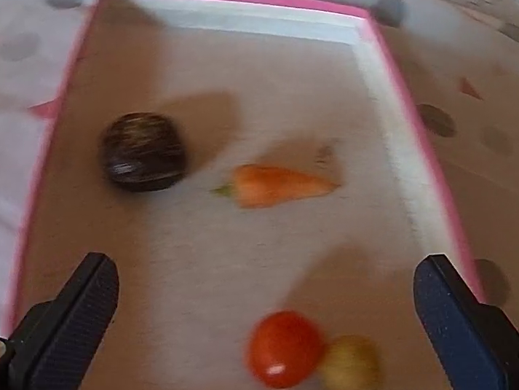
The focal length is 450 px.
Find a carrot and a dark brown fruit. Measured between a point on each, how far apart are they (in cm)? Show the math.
Carrot: at (258, 185), depth ≈ 20.0 cm
Dark brown fruit: at (141, 149), depth ≈ 19.5 cm
Gap in the image plane ≈ 5.5 cm
Depth gap = 20.0 - 19.5 = 0.5 cm
Straight-line distance = √(gap in the image plane² + depth gap²) = √(5.5² + 0.5²) = 5.5 cm
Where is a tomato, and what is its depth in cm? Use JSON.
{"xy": [287, 346], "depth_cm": 14.8}
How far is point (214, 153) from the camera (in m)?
0.230
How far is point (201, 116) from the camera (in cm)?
24.5
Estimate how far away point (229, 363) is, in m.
0.162
